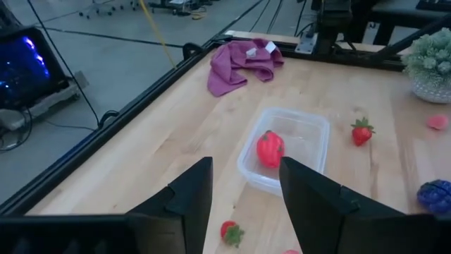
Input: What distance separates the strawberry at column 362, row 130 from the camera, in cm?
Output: 41.3 centimetres
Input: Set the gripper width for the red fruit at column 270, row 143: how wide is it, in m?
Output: 0.045 metres
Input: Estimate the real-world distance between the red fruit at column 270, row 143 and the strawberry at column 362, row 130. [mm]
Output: 182 millimetres
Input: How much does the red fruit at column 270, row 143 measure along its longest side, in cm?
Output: 6.5 centimetres
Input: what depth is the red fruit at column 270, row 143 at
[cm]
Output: 37.3 centimetres
